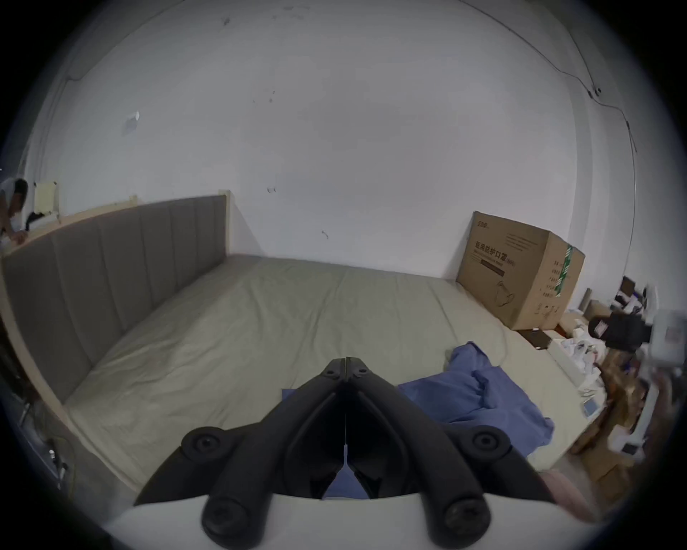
Q: Could you estimate how far pixel [214, 259] is from the camera? Answer in cm. Tell me briefly.
A: Estimated at 92.7 centimetres.
Q: How far does pixel [293, 366] lie from the point of view of this shot? Answer in cm. Tell me briefly.
A: Estimated at 45.1 centimetres.
Q: I need the actual distance from pixel [315, 220] to pixel [516, 214], not the on-screen one. Answer in cm. Tell me briefly.
A: 145.4 centimetres
Q: For this image, determine the depth of pixel [369, 101]. Answer in cm. Tell me briefly.
A: Approximately 84.9 centimetres.
